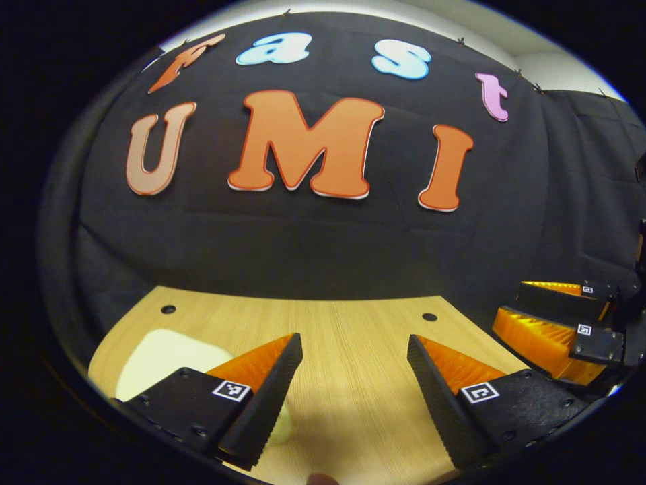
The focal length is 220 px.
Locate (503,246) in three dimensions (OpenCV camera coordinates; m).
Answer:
(0.670, 0.013, 0.602)

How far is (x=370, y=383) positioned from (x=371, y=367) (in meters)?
0.055

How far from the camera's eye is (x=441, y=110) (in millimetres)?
481

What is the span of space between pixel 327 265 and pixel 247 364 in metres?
0.585

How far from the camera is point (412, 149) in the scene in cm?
54.1

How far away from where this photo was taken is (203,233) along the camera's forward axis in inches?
23.76

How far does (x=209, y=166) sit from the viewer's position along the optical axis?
0.525m

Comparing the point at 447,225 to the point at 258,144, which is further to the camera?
the point at 447,225

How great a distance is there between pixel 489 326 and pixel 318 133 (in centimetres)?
103.6

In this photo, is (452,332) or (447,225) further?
(447,225)

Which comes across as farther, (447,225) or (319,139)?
(447,225)

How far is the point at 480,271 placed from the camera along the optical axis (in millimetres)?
636

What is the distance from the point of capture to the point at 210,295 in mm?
679

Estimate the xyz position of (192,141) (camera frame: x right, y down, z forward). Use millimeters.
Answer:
(-402, -330, 483)

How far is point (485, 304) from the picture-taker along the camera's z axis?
650 millimetres

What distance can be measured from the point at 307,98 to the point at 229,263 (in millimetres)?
596

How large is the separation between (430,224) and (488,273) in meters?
0.332

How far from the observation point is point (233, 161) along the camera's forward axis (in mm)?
527

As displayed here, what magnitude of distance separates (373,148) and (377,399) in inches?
27.24

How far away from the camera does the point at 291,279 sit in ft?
2.267

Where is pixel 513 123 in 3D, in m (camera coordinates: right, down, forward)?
(0.708, -0.549, 0.455)
